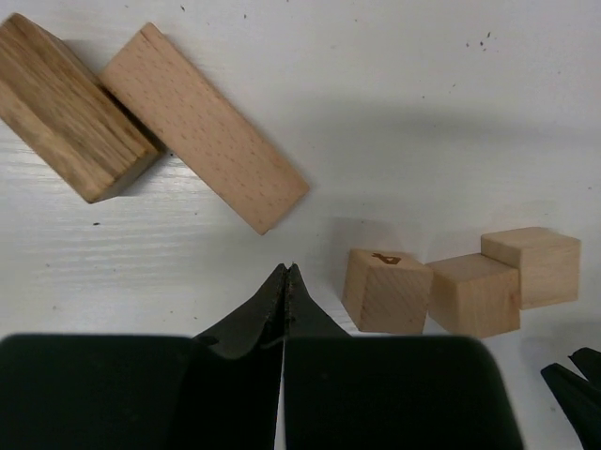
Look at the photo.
the cubes @ (474, 295) camera distance ... 16.0 cm
the spot at (342, 324) camera distance ... 18.6 cm
the spot at (283, 52) camera distance ... 15.9 cm
the spot at (398, 142) camera distance ... 17.3 cm
